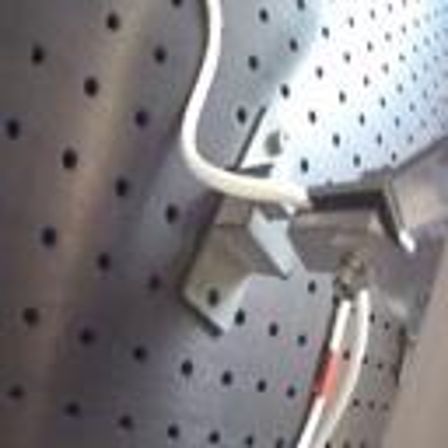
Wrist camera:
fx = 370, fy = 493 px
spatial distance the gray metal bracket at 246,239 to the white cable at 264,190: 28 millimetres.
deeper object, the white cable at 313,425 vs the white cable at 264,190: The white cable at 313,425.
